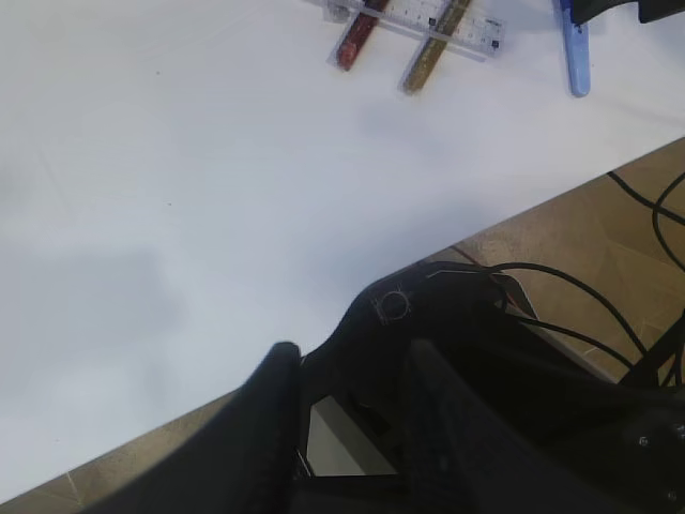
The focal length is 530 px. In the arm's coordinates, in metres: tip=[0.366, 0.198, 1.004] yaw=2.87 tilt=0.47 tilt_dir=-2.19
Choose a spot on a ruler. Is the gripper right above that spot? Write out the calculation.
Ruler: at (478, 32)
Where the gripper would land: (286, 311)
Offset right in the picture ≈ 0.137 m
Offset up in the picture ≈ 0.204 m
Picture right, in the arm's axes = (cos(yaw), sin(yaw)) = (cos(2.87), sin(2.87)) = (-0.963, 0.268)
Picture up, in the arm's axes = (-sin(yaw), cos(yaw)) = (-0.268, -0.963)
Move = offset right × picture right + offset up × picture up = 0.137 × (-0.963, 0.268) + 0.204 × (-0.268, -0.963) = (-0.187, -0.160) m
Goal = tip + move = (0.366, 0.198) + (-0.187, -0.160) = (0.179, 0.038) m
Length of the move = √((-0.187)² + (-0.160)²) = 0.246 m
Lined up (within 0.02 m)? 0.246 ≥ 0.02, so no
